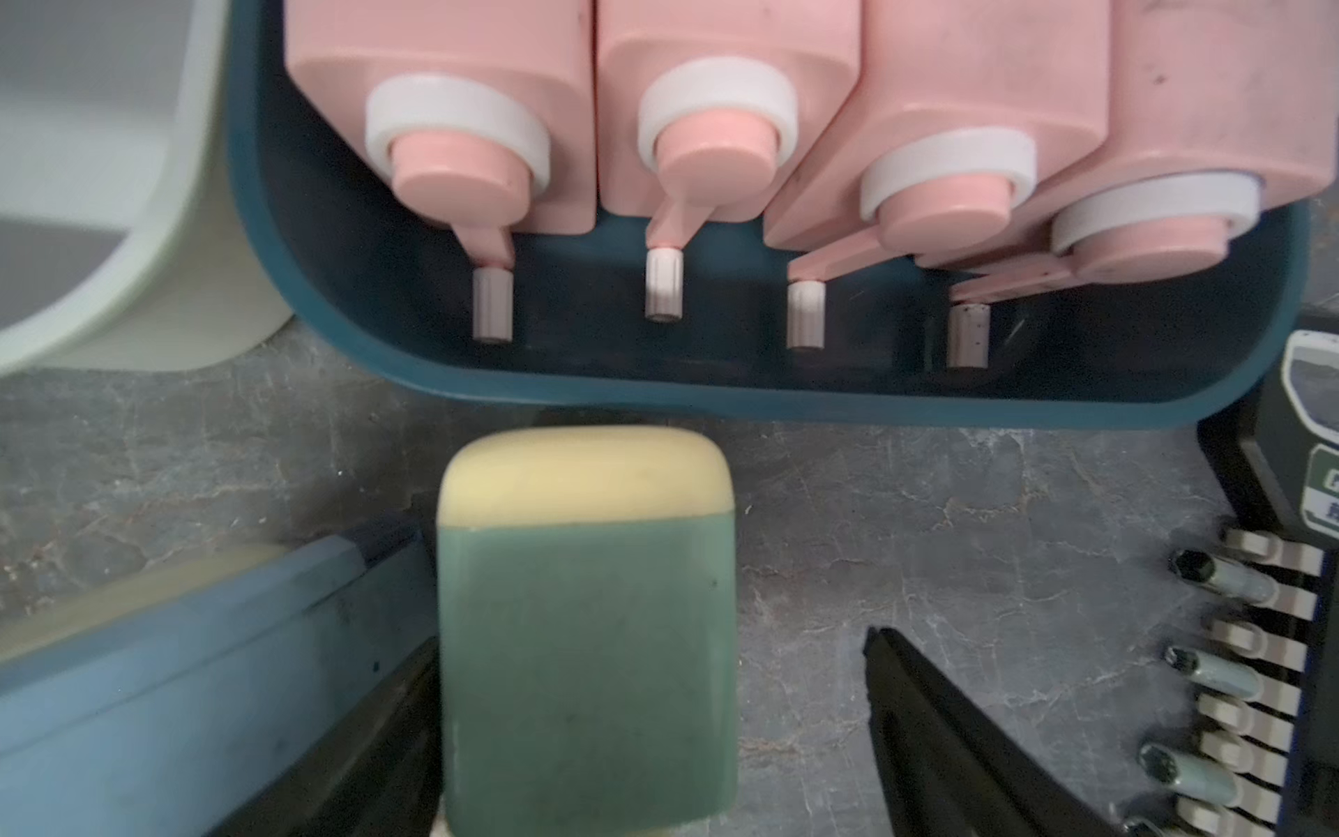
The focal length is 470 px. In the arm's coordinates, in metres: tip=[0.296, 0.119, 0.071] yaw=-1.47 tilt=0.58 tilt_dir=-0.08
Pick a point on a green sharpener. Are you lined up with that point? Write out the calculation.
Green sharpener: pixel (587, 630)
Going straight down, the gripper lands at: (662, 672)
Offset right in the picture ≈ -0.015 m
Offset up in the picture ≈ 0.014 m
Picture right, in the arm's axes = (cos(yaw), sin(yaw)) = (cos(-1.47), sin(-1.47)) = (0.101, -0.995)
Picture up, in the arm's axes = (-sin(yaw), cos(yaw)) = (0.995, 0.101)
Move = offset right · picture right + offset up · picture up = -0.015 · (0.101, -0.995) + 0.014 · (0.995, 0.101) = (0.012, 0.016) m
New position = tip + move = (0.296, 0.119) + (0.012, 0.016) = (0.308, 0.135) m
Distance to move = √(0.012² + 0.016²) = 0.02000 m
Lined up (within 0.02 m)? 0.02000 ≥ 0.02, so no
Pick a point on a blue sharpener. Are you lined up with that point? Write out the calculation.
Blue sharpener: pixel (182, 666)
Going straight down, the gripper lands at: (662, 672)
Offset right in the picture ≈ -0.074 m
Offset up in the picture ≈ 0.011 m
Picture right, in the arm's axes = (cos(yaw), sin(yaw)) = (cos(-1.47), sin(-1.47)) = (0.101, -0.995)
Picture up, in the arm's axes = (-sin(yaw), cos(yaw)) = (0.995, 0.101)
Move = offset right · picture right + offset up · picture up = -0.074 · (0.101, -0.995) + 0.011 · (0.995, 0.101) = (0.003, 0.075) m
New position = tip + move = (0.296, 0.119) + (0.003, 0.075) = (0.299, 0.194) m
Distance to move = √(0.003² + 0.075²) = 0.075 m
Lined up (within 0.02 m)? 0.075 ≥ 0.02, so no
